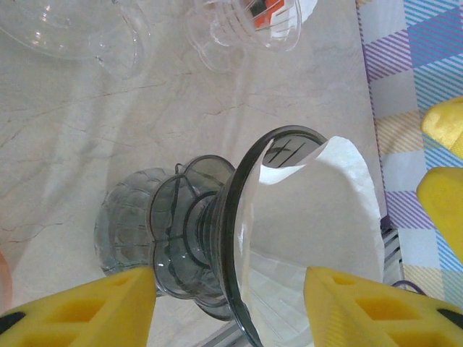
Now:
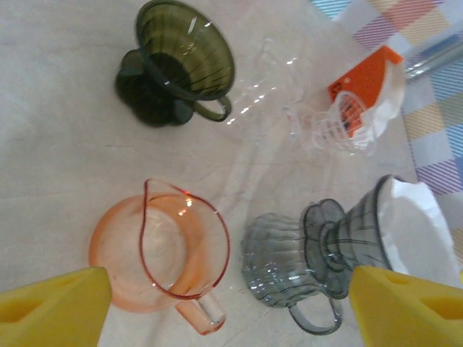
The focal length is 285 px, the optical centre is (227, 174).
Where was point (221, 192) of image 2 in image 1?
[51, 158]
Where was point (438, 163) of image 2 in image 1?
[389, 35]
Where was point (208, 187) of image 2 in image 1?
[20, 157]
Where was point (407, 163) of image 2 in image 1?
[353, 41]
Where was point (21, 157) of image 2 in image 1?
out of view
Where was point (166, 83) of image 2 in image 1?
out of view
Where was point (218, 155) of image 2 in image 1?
[29, 95]
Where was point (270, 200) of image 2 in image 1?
[147, 145]
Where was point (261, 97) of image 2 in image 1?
out of view
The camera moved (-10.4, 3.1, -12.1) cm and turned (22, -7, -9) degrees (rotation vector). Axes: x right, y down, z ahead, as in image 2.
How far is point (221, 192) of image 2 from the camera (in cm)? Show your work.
Same point in image 1: (51, 158)
Lens distortion: small
Without the rotation = (51, 158) rotated by (-22, 7, 9) degrees = (87, 243)
Shift in x = 87 − 221 = -134 px
Pixels from centre = 87 − 227 = -140 px
Depth = (focal length × move right − pixels from centre × move ahead) / shift = (285 × (-10.4) − (-140) × (-12.1)) / (-134) = (-2964 − 1694) / (-134) = -4658 / (-134) = 34.8 cm
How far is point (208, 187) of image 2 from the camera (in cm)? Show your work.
Same point in image 1: (20, 157)
Lens distortion: small
Without the rotation = (20, 157) rotated by (-22, 7, 9) degrees = (61, 237)
Shift in x = 61 − 208 = -147 px
Pixels from centre = 61 − 227 = -166 px
Depth = (focal length × move right − pixels from centre × move ahead) / shift = (285 × (-10.4) − (-166) × (-12.1)) / (-147) = (-2964 − 2008.6) / (-147) = -4972.6 / (-147) = 33.8 cm
